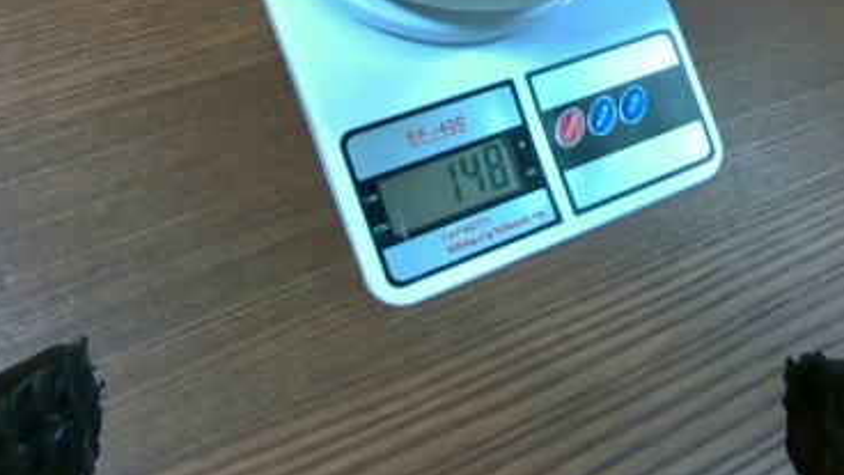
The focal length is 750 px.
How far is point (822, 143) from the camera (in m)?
0.329
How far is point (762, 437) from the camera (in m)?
0.285
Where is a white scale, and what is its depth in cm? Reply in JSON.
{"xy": [512, 125], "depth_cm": 27.1}
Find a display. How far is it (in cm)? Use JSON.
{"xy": [471, 175], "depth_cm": 26.3}
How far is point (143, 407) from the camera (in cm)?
23.5
